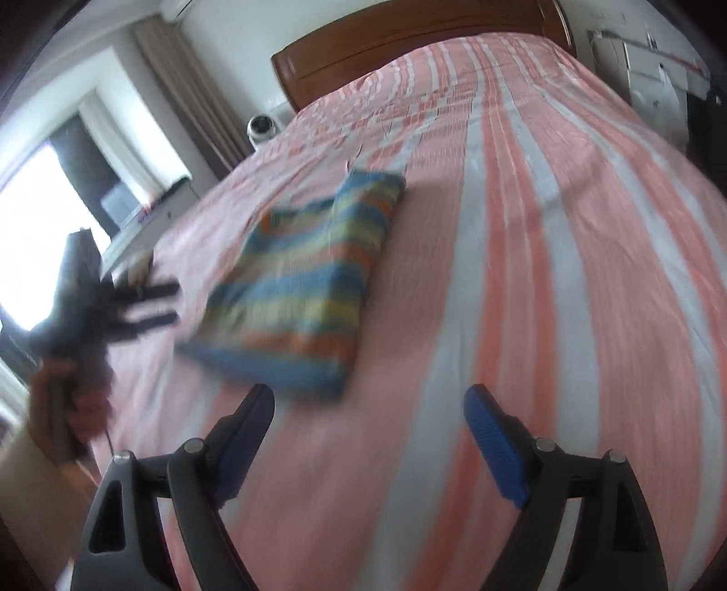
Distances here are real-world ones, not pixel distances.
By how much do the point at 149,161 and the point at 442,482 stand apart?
2816mm

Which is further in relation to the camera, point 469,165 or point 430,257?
point 469,165

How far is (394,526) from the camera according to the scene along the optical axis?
0.11 m

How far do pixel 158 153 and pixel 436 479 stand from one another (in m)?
2.65

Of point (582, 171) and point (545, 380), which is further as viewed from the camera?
point (582, 171)

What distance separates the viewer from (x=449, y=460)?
0.12 metres

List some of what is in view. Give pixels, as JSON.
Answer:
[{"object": "window", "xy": [41, 227]}, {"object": "wooden headboard", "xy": [407, 46]}, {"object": "garment", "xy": [309, 277]}]

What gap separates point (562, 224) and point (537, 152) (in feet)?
0.54

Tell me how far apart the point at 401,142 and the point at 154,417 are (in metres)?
0.54

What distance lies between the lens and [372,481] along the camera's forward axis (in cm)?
12.4

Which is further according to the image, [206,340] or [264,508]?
[206,340]

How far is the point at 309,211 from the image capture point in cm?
32.9

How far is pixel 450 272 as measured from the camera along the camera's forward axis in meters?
0.19

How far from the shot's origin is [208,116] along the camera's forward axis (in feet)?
4.95

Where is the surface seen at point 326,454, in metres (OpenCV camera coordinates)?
(-0.022, 0.081, 0.142)

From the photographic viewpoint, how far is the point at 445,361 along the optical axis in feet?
0.49

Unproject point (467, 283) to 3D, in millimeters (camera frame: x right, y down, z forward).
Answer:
(67, -19, 177)

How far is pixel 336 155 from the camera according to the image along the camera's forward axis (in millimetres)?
496
